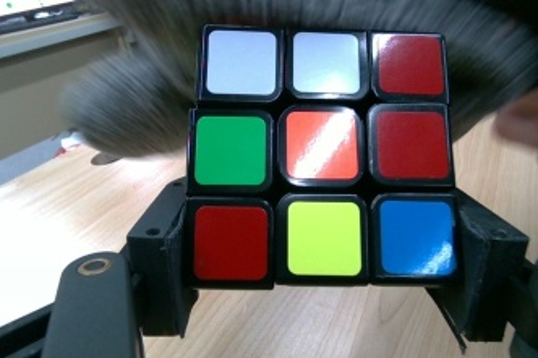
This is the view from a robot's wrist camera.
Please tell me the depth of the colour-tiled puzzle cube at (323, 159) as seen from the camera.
About 8 centimetres.
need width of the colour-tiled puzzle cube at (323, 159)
About 6 centimetres.
